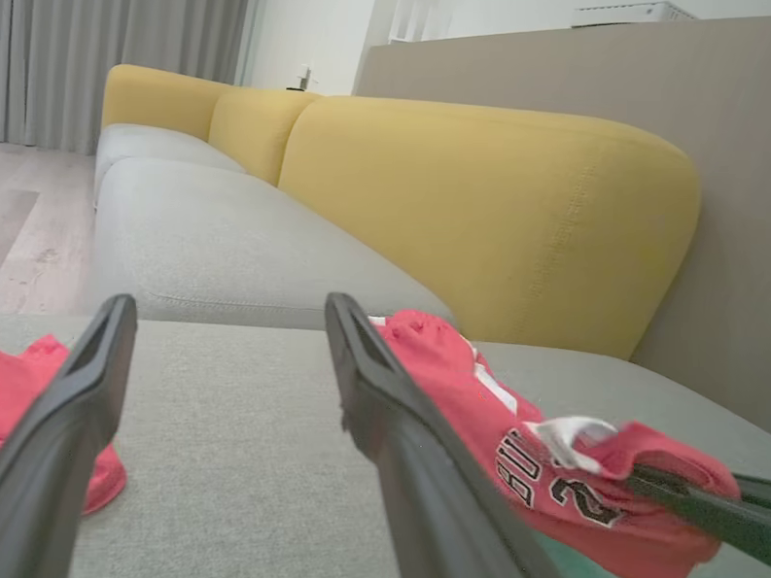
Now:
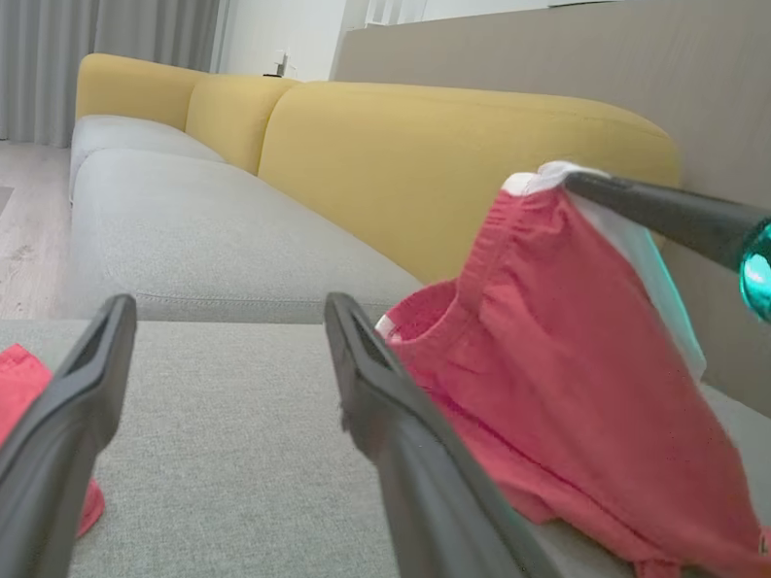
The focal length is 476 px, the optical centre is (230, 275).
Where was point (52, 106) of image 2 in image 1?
[80, 114]
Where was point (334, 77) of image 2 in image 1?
[357, 91]
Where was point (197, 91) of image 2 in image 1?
[221, 103]
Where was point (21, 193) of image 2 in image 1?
[47, 198]
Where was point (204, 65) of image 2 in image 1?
[229, 78]
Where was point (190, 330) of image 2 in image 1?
[207, 330]
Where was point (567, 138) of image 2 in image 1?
[582, 157]
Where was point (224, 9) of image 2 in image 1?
[249, 23]
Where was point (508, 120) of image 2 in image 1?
[525, 138]
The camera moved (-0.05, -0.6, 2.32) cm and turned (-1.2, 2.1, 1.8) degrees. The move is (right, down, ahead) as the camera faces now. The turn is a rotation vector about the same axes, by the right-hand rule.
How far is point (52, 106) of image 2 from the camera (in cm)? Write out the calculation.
Match in image 1: (80, 114)
Lens distortion: small
Corrected for the turn = (80, 114) rotated by (1.2, -2.1, -1.8) degrees = (54, 106)
Shift in x = 54 − 52 = 2 px, too small to triangulate
Depth ≈ 331.9 cm
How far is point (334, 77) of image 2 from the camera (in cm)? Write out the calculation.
Match in image 1: (357, 91)
Lens distortion: small
Corrected for the turn = (357, 91) rotated by (1.2, -2.1, -1.8) degrees = (334, 77)
Shift in x = 334 − 334 = 0 px, too small to triangulate
Depth ≈ 186.8 cm
